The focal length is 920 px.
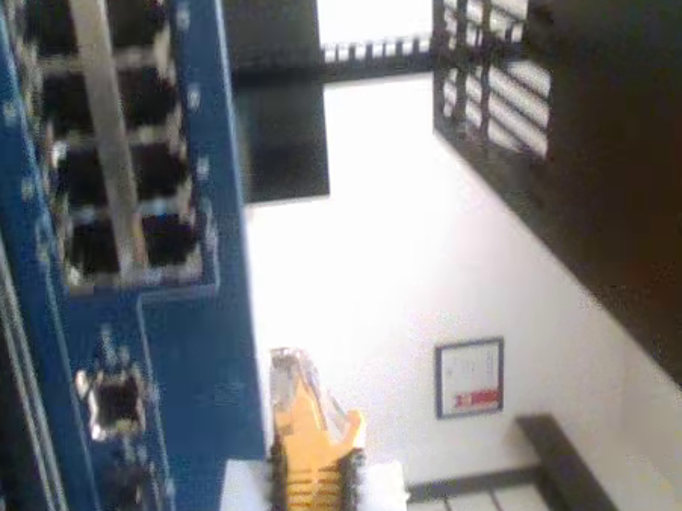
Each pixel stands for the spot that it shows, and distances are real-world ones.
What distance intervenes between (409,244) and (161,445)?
12.627ft

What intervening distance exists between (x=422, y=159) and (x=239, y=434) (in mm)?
3704

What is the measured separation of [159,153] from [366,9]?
321.1 centimetres

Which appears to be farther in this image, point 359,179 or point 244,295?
point 359,179

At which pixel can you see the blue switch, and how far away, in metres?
(191, 362), 0.197 metres

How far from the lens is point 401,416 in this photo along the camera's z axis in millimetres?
4541

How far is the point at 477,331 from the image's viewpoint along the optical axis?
4348mm

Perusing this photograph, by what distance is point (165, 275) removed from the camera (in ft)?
0.617

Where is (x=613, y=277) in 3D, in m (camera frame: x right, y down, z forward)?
(0.111, 0.009, 0.378)

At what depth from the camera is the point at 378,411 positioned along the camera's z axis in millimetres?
4498

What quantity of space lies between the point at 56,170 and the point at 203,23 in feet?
0.129

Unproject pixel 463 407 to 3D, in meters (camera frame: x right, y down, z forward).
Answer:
(0.611, 0.759, 4.594)

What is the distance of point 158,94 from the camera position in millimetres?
174

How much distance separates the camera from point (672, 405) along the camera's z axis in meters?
4.247

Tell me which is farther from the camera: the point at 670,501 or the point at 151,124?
the point at 670,501

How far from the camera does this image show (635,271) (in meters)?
0.358

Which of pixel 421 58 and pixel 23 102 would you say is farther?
pixel 421 58

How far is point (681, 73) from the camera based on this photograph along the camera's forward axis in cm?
31.2
